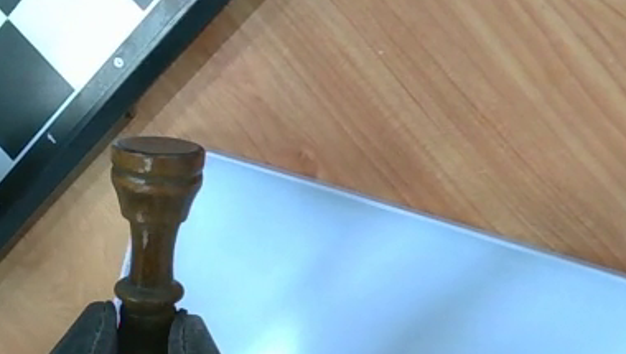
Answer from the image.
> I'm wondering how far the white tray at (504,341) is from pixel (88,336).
~143 mm.
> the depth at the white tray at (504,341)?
~221 mm.
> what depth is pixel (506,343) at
~221 mm.
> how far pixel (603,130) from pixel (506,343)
~66 mm.
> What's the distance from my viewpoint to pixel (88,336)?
~115 mm.
